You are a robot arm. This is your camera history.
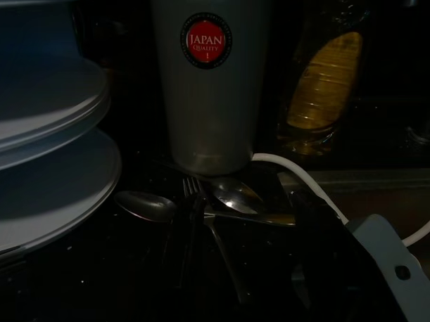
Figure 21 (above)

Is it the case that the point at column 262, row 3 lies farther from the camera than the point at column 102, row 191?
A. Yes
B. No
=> B. No
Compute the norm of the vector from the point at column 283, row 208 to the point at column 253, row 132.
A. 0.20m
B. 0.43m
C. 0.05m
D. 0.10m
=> D. 0.10m
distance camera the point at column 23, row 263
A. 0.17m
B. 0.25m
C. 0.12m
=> B. 0.25m
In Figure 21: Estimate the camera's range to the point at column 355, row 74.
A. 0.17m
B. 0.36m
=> B. 0.36m
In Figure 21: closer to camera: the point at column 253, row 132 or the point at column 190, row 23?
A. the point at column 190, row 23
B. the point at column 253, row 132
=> A. the point at column 190, row 23
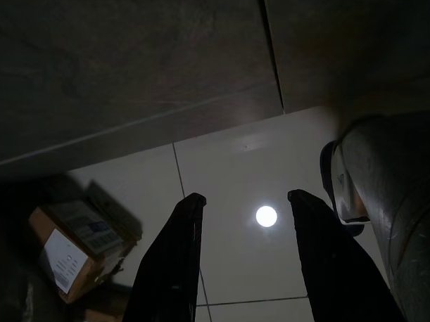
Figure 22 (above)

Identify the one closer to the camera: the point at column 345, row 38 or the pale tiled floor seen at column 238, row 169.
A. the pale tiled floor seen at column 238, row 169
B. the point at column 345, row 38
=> B. the point at column 345, row 38
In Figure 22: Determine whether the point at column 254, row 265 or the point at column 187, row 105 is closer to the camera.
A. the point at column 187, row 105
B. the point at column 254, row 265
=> A. the point at column 187, row 105
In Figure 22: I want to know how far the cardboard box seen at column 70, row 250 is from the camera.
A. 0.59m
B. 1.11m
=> A. 0.59m
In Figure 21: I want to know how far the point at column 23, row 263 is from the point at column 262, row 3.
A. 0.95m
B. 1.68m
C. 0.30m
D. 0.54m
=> C. 0.30m
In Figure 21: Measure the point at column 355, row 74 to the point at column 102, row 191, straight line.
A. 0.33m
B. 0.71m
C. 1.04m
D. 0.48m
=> A. 0.33m
